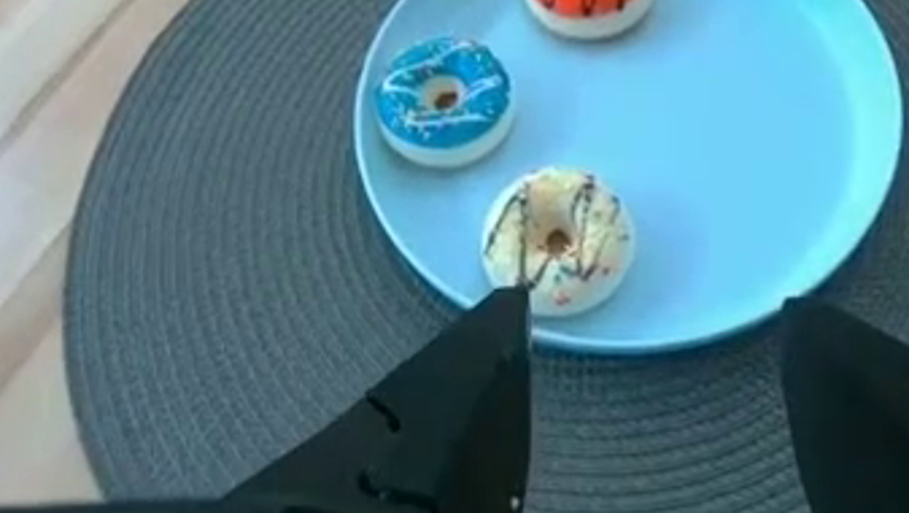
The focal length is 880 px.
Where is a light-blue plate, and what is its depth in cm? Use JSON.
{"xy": [726, 114], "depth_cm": 30.8}
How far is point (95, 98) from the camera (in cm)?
32.4
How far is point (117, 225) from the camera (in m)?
0.30
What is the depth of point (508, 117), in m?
0.30
